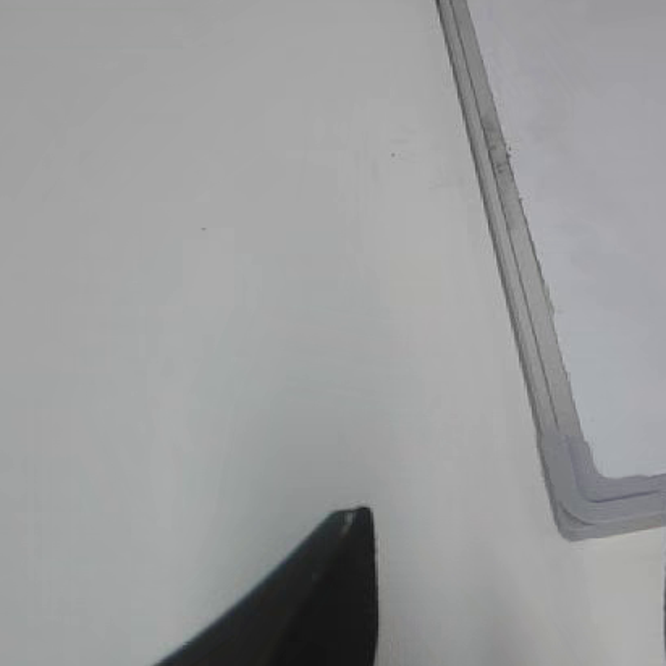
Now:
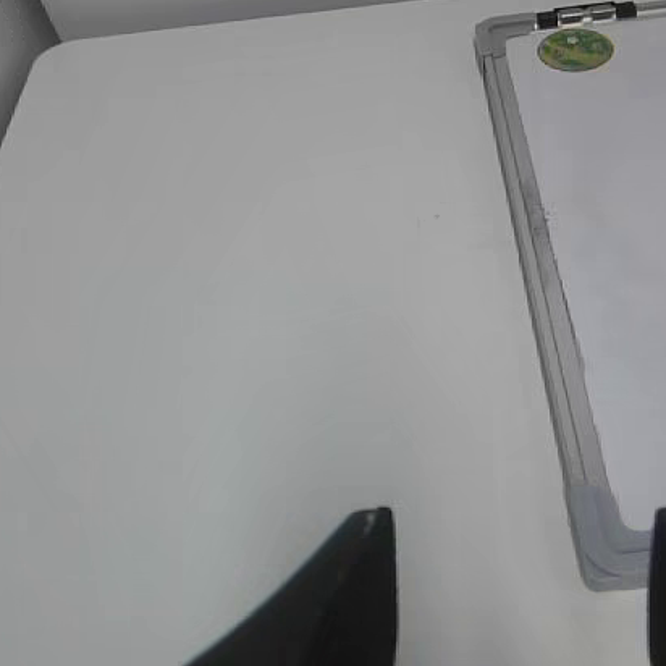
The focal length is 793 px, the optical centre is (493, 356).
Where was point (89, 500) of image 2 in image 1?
[41, 469]
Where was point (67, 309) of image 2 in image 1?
[1, 266]
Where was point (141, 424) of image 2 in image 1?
[90, 387]
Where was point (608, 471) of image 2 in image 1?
[581, 418]
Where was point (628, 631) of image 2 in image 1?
[604, 579]
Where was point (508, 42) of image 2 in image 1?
out of view
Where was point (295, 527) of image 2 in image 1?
[260, 489]
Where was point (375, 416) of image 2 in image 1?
[338, 370]
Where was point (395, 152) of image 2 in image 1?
[345, 84]
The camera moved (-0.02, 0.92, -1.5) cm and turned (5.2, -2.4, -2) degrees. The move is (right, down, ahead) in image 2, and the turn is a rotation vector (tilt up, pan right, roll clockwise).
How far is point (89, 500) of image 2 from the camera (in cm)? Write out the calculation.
Match in image 1: (41, 469)
Lens distortion: small
Without the rotation = (41, 469) rotated by (-5.2, 2.4, 2) degrees = (72, 525)
Shift in y = 525 - 500 = 25 px
Pixels from centre = 525 - 356 = 169 px
Depth = (focal length * move down - pixels from centre * move ahead) / shift = (793 * 0.92 - 169 * (-1.5)) / 25 = (729.56 - (-253.5)) / 25 = 983.06 / 25 = 39.3 cm
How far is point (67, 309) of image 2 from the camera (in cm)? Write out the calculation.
Match in image 1: (1, 266)
Lens distortion: too large to triangulate
Depth by eye: about 47.1 cm
